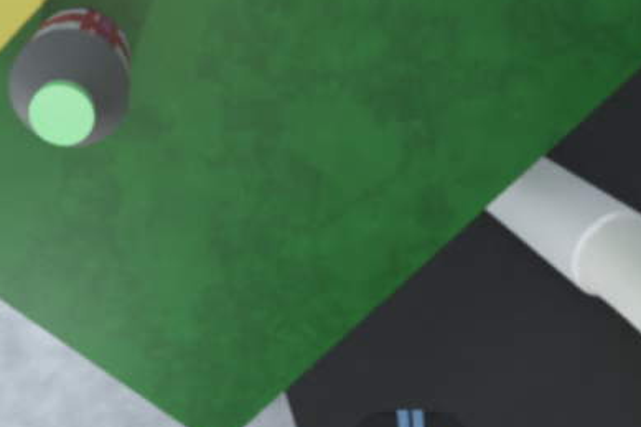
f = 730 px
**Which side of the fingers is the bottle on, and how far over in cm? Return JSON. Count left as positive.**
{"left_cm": 15.0}

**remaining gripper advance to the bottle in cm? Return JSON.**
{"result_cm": 27.7}

